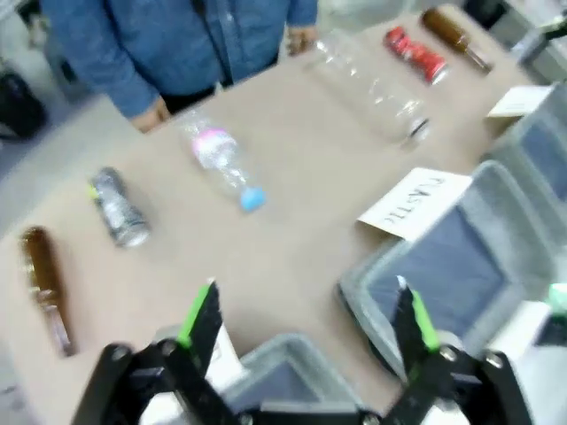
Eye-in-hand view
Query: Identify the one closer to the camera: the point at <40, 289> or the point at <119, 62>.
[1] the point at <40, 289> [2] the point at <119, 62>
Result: [1]
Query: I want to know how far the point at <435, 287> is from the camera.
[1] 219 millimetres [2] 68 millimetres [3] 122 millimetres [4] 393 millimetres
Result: [4]
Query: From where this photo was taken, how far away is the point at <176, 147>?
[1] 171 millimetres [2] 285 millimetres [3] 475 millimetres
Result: [3]
